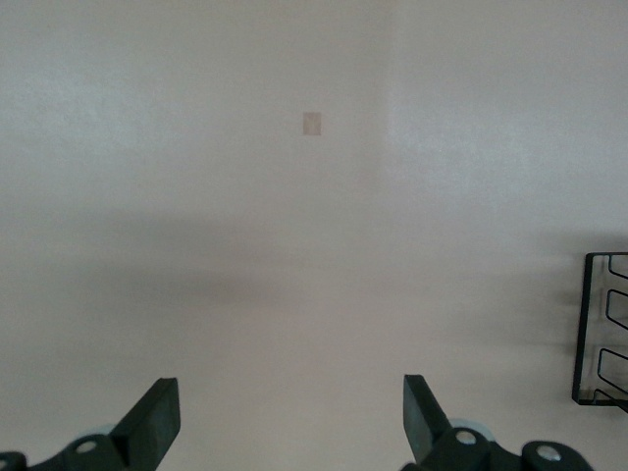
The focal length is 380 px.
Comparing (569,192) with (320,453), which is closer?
(569,192)

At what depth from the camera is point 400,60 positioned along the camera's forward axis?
494 mm

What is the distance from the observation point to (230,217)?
1.734 feet

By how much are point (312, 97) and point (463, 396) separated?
1.585 ft

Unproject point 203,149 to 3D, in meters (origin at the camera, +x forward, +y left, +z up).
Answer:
(0.515, 0.154, 0.122)

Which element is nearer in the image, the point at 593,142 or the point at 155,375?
the point at 593,142

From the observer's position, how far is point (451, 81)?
498 mm

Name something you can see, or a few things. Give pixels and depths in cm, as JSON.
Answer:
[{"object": "holder", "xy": [601, 329], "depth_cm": 54.6}]

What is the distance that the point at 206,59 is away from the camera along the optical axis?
497mm

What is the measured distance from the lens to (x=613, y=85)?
0.50m

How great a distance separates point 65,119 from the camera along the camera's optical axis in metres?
0.51

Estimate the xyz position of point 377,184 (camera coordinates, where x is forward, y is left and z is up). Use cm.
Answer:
(51.9, -8.2, 7.5)

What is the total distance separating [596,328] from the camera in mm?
546

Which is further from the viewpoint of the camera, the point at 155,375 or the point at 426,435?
the point at 155,375

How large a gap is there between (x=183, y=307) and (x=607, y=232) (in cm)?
61.0

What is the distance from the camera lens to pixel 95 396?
0.57m

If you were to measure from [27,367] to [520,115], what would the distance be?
0.79 metres
